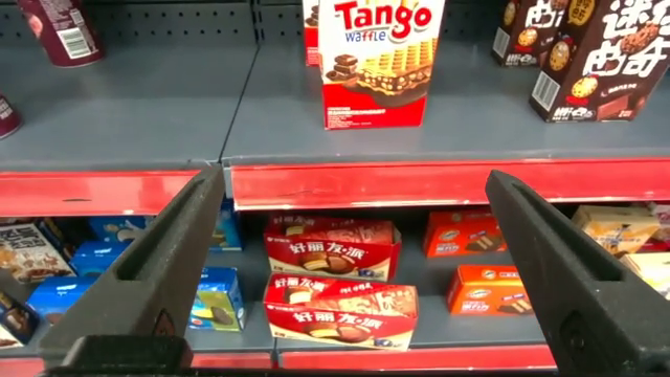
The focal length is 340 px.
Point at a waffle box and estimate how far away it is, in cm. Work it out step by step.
Position in the image: (321, 309)
Opposite edges: (265, 305), (417, 319)
Apparent span = √((417 − 265)² + (319 − 305)²) = 153 px
Physical span ≈ 22.6 cm
Depth = focal length × physical span / apparent span = 340 × 22.6 / 153 = 50.2 cm
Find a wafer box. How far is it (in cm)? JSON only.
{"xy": [487, 291], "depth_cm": 55.7}
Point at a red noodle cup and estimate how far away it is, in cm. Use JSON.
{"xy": [59, 24], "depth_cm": 42.3}
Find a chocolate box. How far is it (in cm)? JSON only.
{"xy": [603, 69], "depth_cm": 29.9}
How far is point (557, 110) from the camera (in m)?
0.33
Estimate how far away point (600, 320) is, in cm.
7.0
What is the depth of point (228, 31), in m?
0.49
